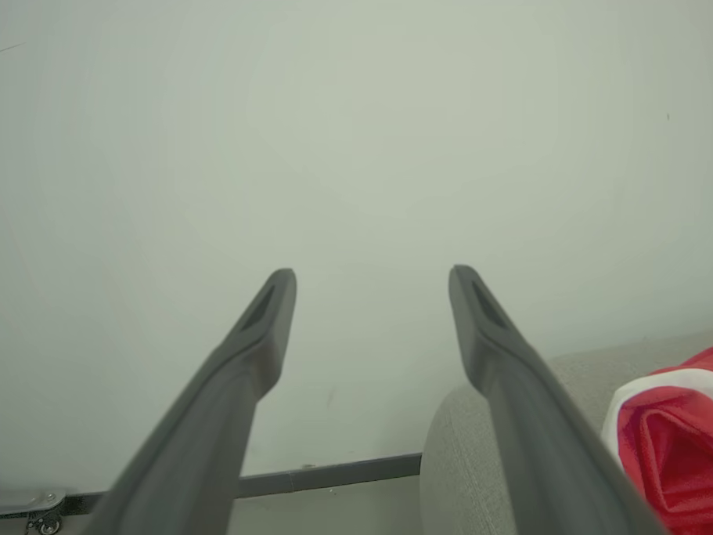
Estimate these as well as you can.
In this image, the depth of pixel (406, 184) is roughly 65.4 cm.
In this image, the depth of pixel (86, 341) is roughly 72.0 cm.
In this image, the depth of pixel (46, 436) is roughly 76.9 cm.
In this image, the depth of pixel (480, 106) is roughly 62.1 cm.
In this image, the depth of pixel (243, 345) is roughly 8.3 cm.
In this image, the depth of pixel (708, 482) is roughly 20.4 cm.
